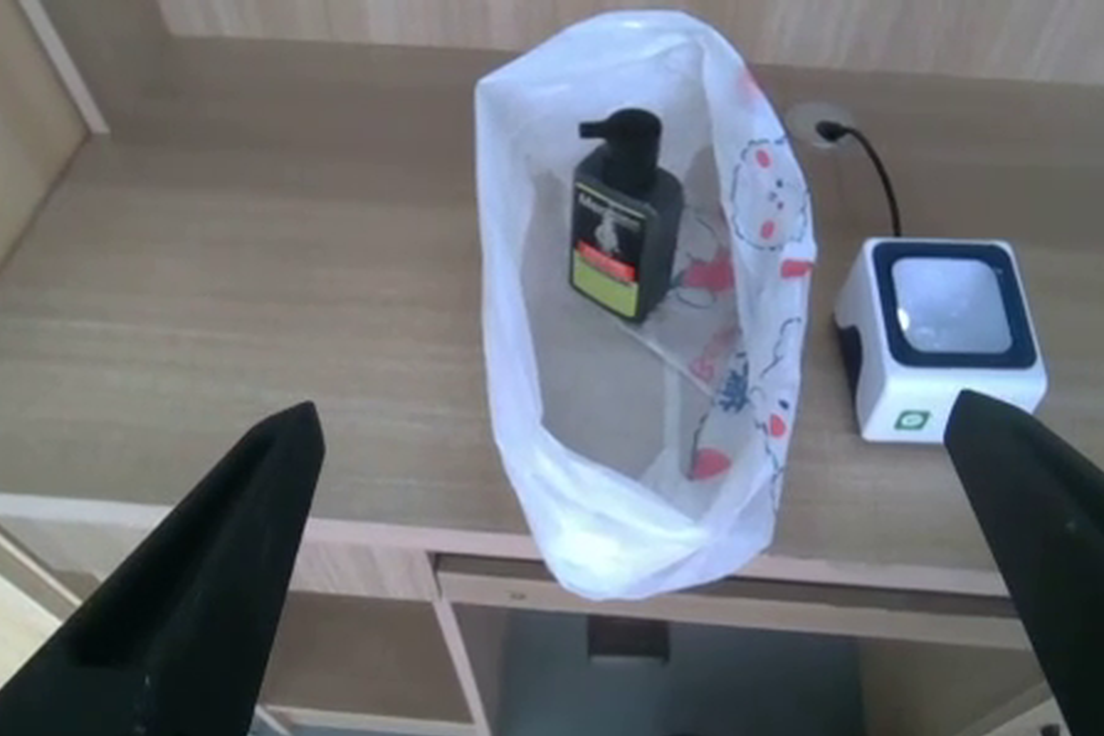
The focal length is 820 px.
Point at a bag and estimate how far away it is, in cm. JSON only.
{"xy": [631, 495], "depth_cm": 35.2}
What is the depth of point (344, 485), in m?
0.45
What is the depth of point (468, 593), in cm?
55.0
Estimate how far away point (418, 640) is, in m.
1.00
